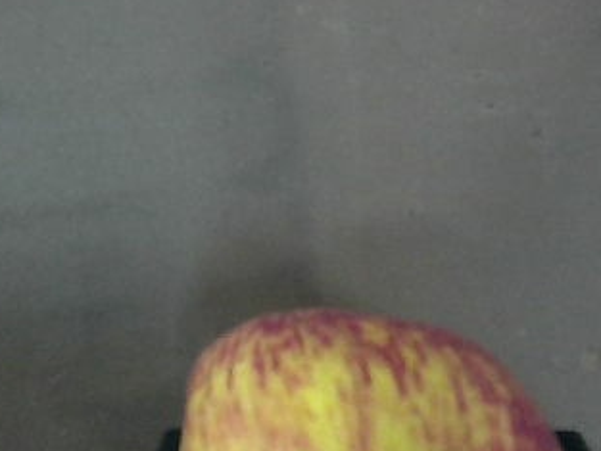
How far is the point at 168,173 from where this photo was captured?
0.156m

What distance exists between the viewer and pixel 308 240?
0.523ft

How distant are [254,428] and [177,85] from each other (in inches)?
2.56

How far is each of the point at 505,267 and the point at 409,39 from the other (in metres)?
0.044

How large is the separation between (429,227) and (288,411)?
5.7cm

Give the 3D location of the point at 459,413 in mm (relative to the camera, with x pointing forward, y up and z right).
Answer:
(115, -24, 20)

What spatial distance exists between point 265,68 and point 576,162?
5.7cm

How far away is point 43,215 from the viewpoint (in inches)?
6.19

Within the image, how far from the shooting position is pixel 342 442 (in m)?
0.108

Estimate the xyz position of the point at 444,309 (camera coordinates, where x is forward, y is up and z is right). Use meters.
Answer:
(0.163, -0.015, 0.026)

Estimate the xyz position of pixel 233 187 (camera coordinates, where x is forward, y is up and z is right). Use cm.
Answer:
(15.7, 0.7, -1.2)

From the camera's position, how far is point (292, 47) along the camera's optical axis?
5.94 inches

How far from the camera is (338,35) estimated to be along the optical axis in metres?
0.151

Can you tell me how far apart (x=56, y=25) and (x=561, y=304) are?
0.332ft

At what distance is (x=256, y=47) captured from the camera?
151 millimetres

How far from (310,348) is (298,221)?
40 millimetres

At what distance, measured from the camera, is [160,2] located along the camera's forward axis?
0.488 ft

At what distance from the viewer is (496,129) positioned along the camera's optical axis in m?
0.155
